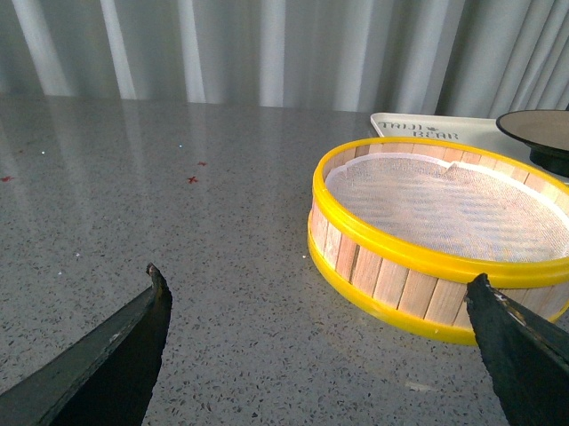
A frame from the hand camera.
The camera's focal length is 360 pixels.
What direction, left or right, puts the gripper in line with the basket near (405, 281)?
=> right
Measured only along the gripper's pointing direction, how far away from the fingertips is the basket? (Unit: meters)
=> ~0.099 m
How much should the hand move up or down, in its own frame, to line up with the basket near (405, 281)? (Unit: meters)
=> 0.080 m down
